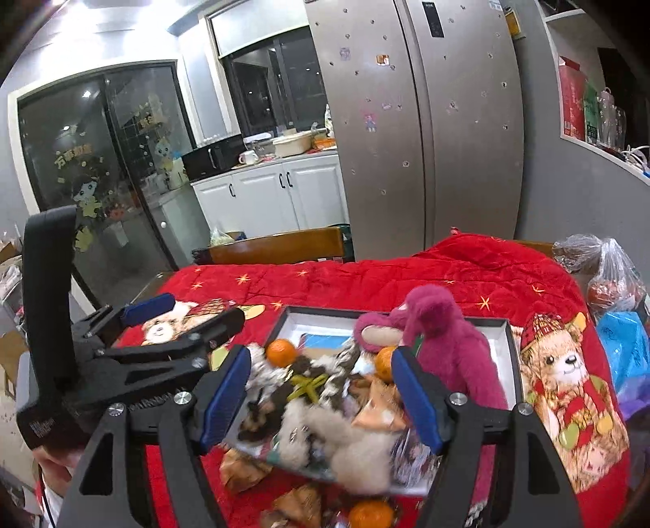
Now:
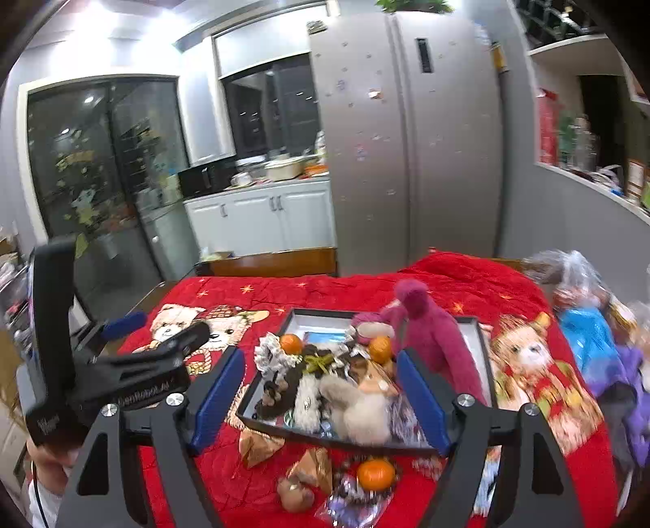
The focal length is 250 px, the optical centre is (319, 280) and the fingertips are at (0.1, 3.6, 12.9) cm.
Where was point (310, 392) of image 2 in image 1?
[297, 422]
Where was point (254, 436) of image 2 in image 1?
[236, 464]
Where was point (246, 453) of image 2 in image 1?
[226, 483]
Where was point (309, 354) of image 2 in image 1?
[298, 372]
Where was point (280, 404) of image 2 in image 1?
[265, 429]
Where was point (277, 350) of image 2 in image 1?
[260, 365]
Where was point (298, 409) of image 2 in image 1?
[283, 440]
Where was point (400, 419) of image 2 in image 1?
[406, 460]
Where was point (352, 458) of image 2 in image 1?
[345, 496]
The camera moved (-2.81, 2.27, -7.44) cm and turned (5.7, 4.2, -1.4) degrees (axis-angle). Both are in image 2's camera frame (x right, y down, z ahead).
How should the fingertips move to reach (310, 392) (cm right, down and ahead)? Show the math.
In image 1: (297, 422)
Lens distortion: too large to triangulate
Depth by eye ~ 26.3 cm
Right of the camera ~ -1.0 cm
Down from the camera ~ 12.7 cm
Offset = (right, down, depth) - fingertips = (-1.0, 12.7, 26.3) - (0.1, 3.6, 12.9) = (-1.1, 9.1, 13.4) cm
Would closing now pinch that exact spot? no
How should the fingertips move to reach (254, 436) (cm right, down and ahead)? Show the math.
In image 1: (236, 464)
Lens distortion: too large to triangulate
Depth by eye ~ 23.9 cm
Right of the camera ~ -7.4 cm
Down from the camera ~ 17.9 cm
Offset = (right, down, depth) - fingertips = (-7.4, 17.9, 23.9) - (0.1, 3.6, 12.9) = (-7.5, 14.3, 11.0) cm
Would closing now pinch that exact spot? no
